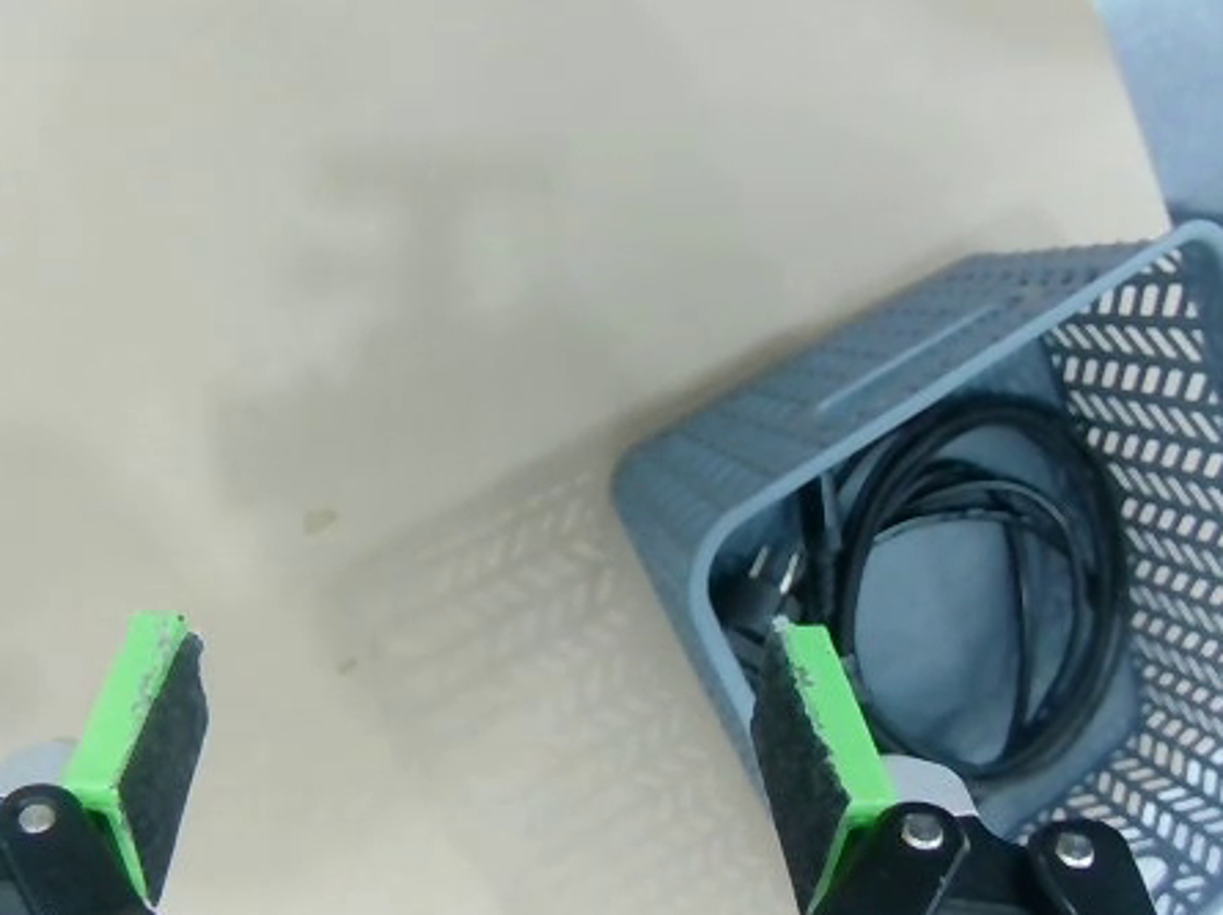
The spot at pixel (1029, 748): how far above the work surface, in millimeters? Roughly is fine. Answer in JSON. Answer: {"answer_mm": 39}
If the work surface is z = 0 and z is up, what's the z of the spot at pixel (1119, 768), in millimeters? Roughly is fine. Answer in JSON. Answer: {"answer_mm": 16}
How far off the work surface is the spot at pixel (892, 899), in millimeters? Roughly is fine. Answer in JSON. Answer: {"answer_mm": 298}
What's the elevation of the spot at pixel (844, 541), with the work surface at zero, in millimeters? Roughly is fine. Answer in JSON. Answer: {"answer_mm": 19}
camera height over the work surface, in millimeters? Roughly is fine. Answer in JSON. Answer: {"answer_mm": 361}
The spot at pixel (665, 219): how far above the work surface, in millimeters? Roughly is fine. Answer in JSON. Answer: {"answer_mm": 0}
